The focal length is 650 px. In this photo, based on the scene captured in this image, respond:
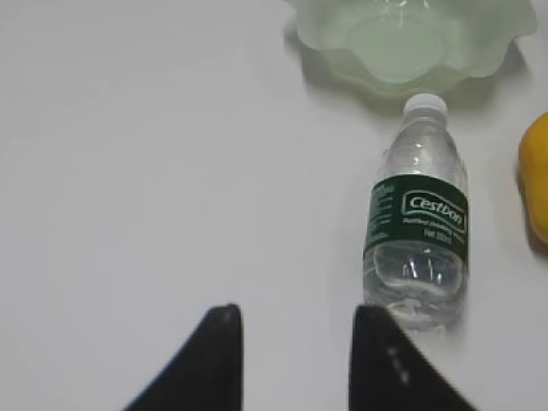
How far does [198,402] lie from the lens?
0.279ft

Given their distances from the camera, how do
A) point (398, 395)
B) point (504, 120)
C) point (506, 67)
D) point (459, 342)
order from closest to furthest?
1. point (398, 395)
2. point (459, 342)
3. point (504, 120)
4. point (506, 67)

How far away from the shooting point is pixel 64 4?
634 millimetres

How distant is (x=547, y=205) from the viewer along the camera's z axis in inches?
16.45

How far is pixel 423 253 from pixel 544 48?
0.321 meters

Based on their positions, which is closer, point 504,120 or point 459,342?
point 459,342

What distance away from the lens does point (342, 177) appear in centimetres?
48.2

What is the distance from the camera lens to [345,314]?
408 mm

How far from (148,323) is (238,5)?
35.1 cm

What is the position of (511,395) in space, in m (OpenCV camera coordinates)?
(0.133, 0.107, 0.373)

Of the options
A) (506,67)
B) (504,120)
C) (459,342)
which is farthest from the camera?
(506,67)

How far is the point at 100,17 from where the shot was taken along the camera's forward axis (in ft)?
2.035

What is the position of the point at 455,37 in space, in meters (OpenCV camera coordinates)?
(0.165, -0.153, 0.590)

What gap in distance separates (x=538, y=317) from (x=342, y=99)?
0.231 m

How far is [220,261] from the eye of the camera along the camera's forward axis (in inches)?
17.12

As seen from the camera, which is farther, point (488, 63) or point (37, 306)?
point (488, 63)

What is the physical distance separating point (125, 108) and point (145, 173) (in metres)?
0.078

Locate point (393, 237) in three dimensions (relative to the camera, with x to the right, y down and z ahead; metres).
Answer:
(0.067, 0.018, 0.366)

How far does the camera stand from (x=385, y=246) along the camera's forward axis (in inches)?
14.42

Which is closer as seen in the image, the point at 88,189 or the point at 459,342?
the point at 459,342

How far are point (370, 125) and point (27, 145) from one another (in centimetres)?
26.8

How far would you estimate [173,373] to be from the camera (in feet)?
0.304

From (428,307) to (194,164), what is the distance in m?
0.212
